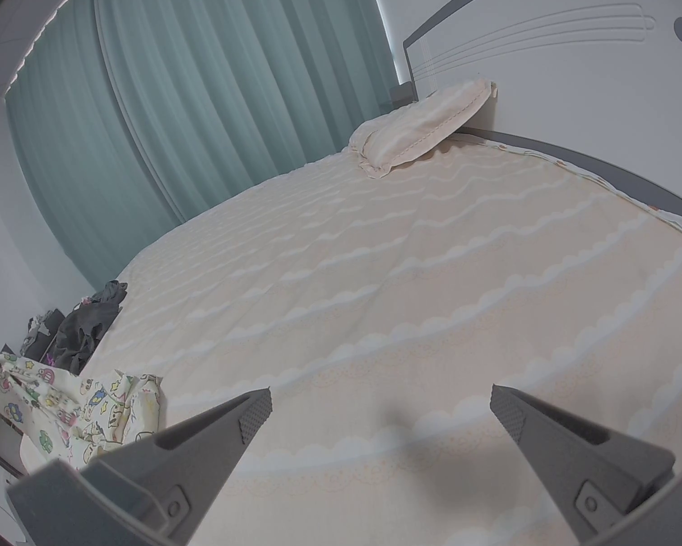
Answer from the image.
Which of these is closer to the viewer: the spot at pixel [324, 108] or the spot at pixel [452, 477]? the spot at pixel [452, 477]
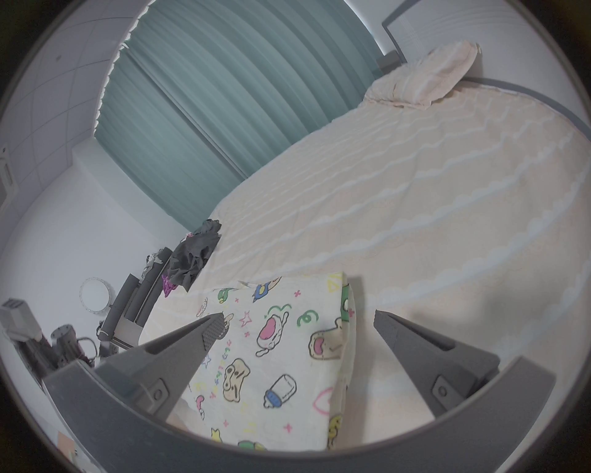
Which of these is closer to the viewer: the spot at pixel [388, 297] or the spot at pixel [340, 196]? the spot at pixel [388, 297]
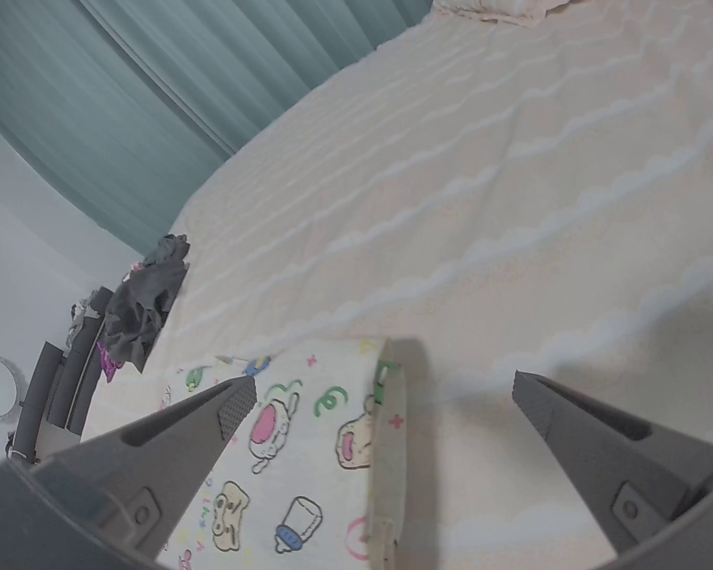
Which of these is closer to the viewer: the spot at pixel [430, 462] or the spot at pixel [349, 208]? the spot at pixel [430, 462]
